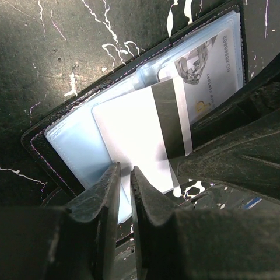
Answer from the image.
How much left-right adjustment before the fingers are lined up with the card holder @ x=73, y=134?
Left 2.8 cm
